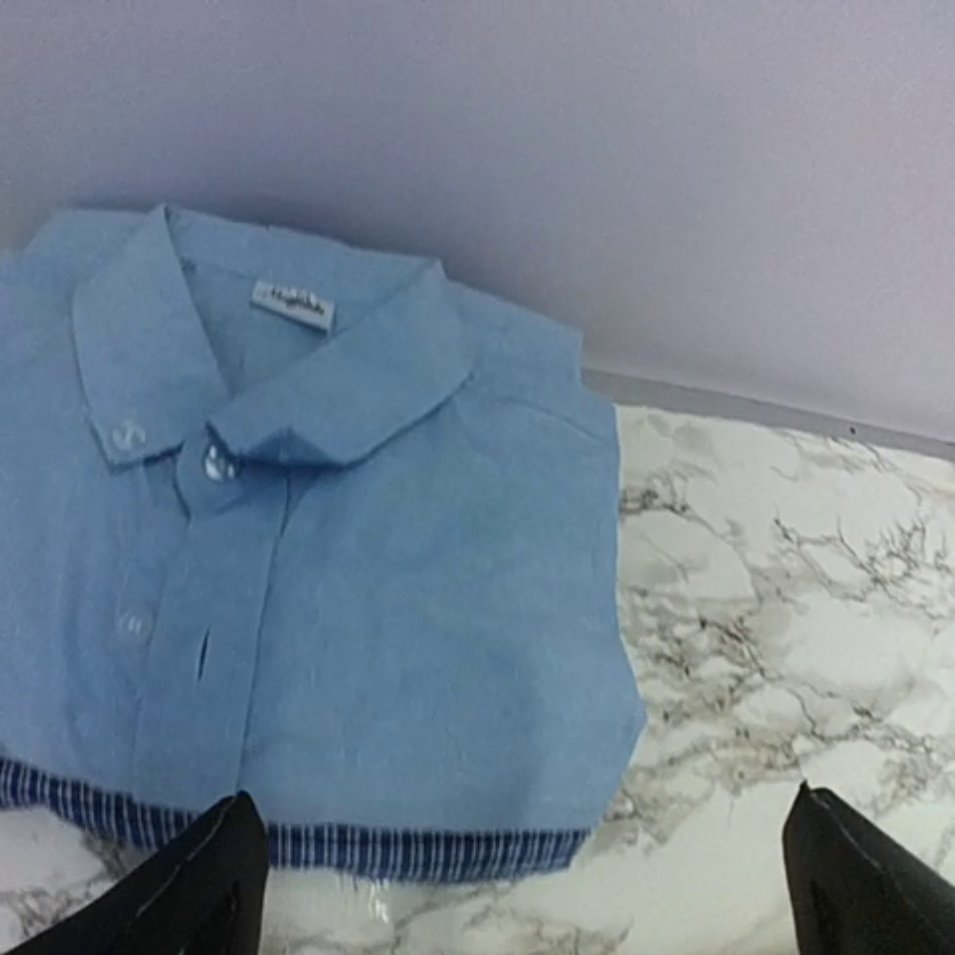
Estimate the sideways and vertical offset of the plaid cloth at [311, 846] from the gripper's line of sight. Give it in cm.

6.6 cm left; 8.8 cm down

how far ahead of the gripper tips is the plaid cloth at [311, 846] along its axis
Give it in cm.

5.6 cm

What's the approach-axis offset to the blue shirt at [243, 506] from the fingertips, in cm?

11.2 cm

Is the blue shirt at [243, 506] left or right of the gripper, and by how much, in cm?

8.6 cm left

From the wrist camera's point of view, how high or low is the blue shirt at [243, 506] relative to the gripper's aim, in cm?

0.2 cm up

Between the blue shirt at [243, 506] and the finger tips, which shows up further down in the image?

the finger tips

